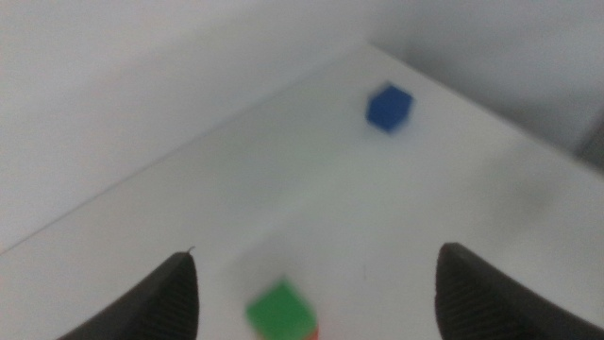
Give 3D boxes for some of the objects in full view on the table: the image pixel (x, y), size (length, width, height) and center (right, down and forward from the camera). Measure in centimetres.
1. blue cube: [388, 109]; [5.4, 5.2, 6.1]; [13.9, -8.7, 67.9] cm

